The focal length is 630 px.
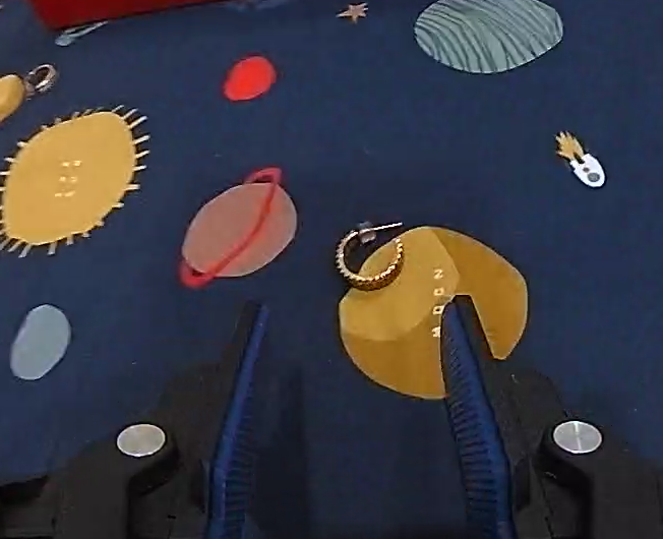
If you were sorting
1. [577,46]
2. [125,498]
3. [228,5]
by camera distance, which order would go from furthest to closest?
[228,5] > [577,46] > [125,498]

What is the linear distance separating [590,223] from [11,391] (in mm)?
174

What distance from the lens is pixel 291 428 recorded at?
14.7cm

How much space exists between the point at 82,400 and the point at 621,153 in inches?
6.51

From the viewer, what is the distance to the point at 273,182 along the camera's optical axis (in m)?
0.190

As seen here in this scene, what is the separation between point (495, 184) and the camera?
166 millimetres

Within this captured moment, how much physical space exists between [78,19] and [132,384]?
0.205 meters

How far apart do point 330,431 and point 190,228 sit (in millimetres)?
80

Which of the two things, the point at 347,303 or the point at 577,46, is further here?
the point at 577,46

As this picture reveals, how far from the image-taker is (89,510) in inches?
2.70

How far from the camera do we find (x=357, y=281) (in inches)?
6.32

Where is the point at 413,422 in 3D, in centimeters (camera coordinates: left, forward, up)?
(-1.8, 14.0, -3.5)

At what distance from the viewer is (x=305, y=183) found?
7.32 inches

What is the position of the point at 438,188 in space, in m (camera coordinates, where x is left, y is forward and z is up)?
(-0.029, 0.171, 0.022)

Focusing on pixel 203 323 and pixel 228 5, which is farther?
pixel 228 5

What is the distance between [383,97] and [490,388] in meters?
0.125

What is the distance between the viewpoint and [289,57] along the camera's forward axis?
0.220 m

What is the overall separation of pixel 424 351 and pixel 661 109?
99mm

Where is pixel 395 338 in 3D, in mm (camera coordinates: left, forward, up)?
(-15, 152, -17)

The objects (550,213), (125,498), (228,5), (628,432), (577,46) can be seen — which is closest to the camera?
(125,498)

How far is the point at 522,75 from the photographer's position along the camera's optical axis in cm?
18.3

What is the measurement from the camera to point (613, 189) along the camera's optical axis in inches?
6.03
